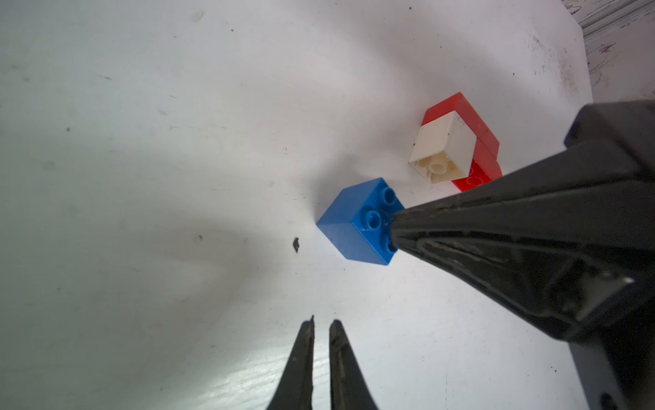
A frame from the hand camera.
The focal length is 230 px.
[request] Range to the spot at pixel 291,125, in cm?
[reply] 14.3 cm, roughly.
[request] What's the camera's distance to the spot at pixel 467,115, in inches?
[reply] It's about 7.4 in away.
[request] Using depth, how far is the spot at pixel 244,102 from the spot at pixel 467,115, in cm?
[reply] 17.2 cm
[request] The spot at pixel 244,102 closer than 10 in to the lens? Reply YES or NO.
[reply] YES
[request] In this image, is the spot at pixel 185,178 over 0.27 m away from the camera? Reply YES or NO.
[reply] NO
